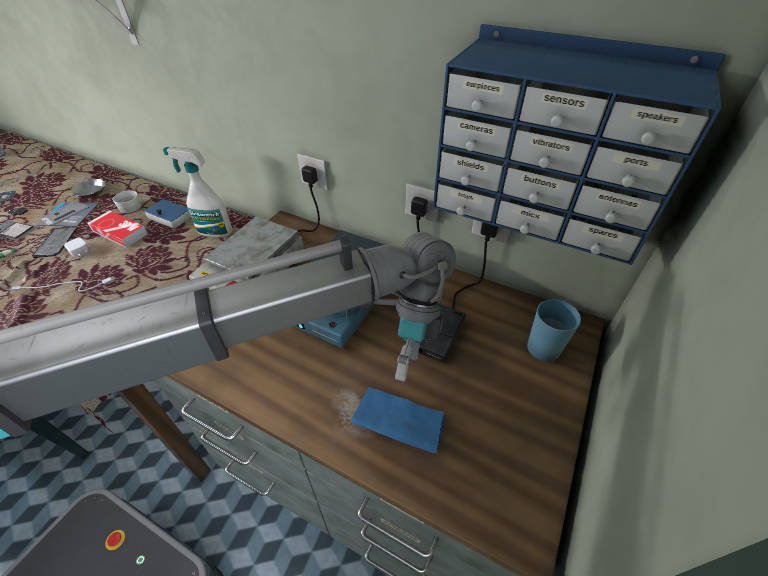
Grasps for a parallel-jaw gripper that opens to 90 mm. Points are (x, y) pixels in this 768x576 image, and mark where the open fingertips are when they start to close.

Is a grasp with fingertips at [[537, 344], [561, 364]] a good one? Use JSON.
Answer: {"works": false, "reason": "misses"}

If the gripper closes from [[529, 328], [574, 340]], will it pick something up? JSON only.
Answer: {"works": true}

